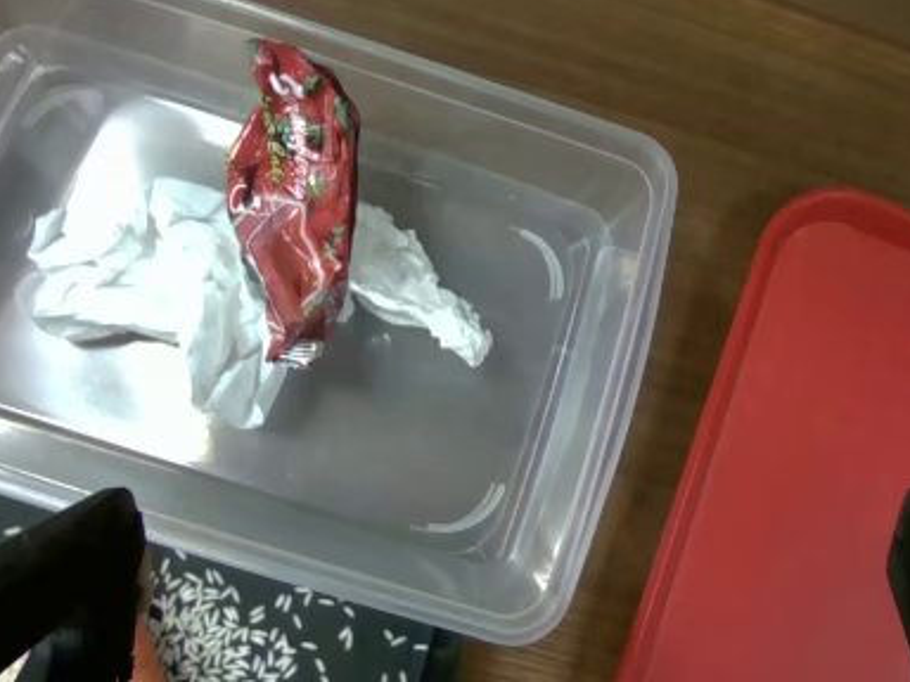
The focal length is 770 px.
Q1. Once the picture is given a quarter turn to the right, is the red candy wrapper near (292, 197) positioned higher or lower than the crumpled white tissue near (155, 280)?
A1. lower

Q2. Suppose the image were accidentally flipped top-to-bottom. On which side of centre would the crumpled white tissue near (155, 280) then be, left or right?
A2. left

